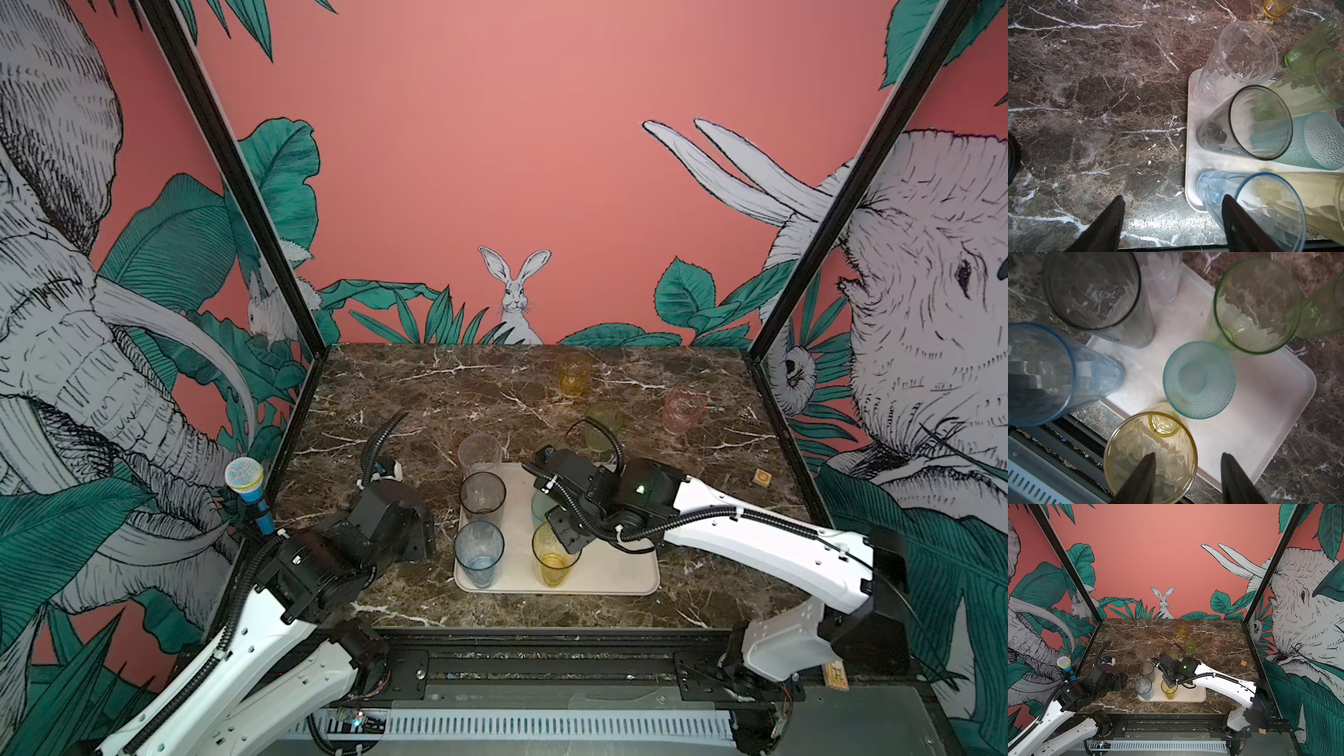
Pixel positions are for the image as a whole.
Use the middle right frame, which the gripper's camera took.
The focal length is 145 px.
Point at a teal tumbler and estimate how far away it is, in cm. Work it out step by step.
Location: (1199, 379)
Opposite edges: (1162, 380), (1235, 380)
Apparent size = 1235 - 1162 = 73 px
Physical size: about 7.8 cm
Depth = focal length * physical size / apparent size = 145 * 7.8 / 73 = 15.5 cm
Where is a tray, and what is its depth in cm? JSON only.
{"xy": [1261, 402], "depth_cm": 27.7}
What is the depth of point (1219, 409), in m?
0.157
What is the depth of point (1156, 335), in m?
0.265
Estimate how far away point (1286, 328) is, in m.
0.141
